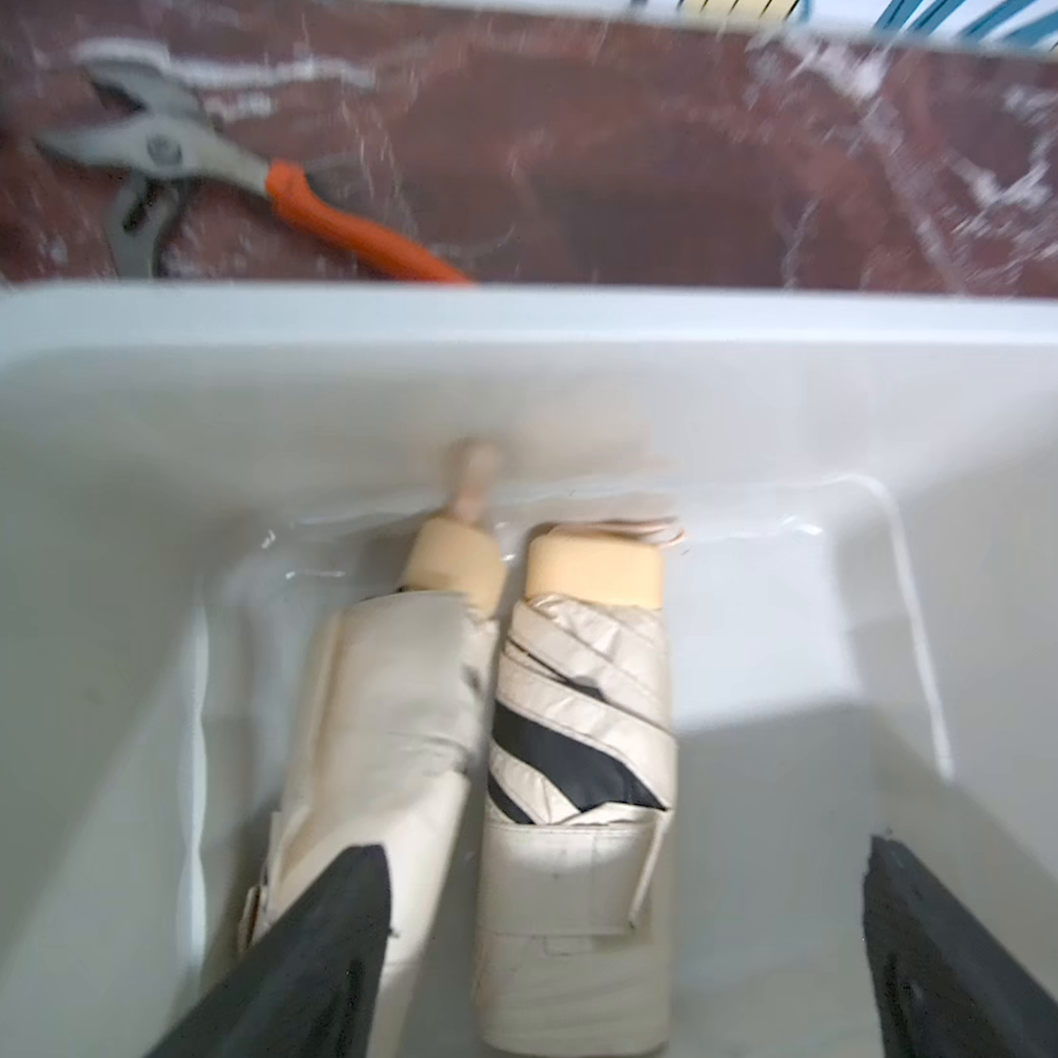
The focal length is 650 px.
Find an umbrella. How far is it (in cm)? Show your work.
Position in the image: (574, 928)
Edge pixels: (488, 788), (675, 791)
Size in pixels = sqrt((675 - 488)**2 + (791 - 788)**2) = 187 px
True size ~ 6.5 cm
Depth = focal length * true size / size in pixels = 650 * 6.5 / 187 = 22.6 cm
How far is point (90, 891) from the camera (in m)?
0.139
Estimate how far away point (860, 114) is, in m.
0.381
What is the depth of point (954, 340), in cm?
16.6
